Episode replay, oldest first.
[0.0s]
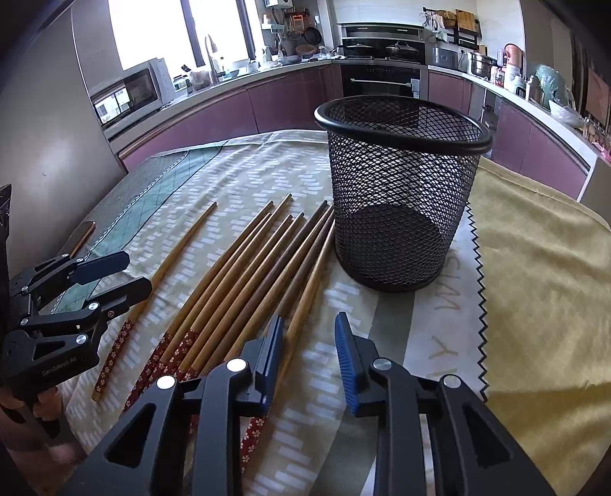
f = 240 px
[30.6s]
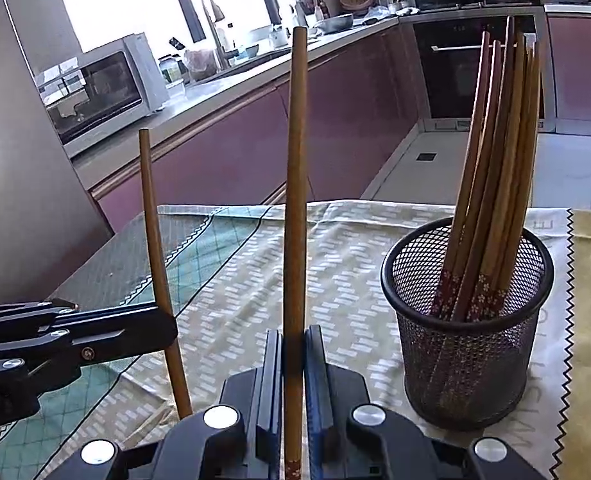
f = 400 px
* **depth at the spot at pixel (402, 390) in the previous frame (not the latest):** 6.3 cm.
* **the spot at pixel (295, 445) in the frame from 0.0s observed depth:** 9.2 cm.
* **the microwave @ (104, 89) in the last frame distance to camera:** 93.2 cm.
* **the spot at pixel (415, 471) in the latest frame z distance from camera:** 6.1 cm.
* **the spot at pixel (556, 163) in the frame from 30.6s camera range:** 172.9 cm.
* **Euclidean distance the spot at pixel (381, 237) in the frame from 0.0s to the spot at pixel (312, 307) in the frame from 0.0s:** 5.9 cm.
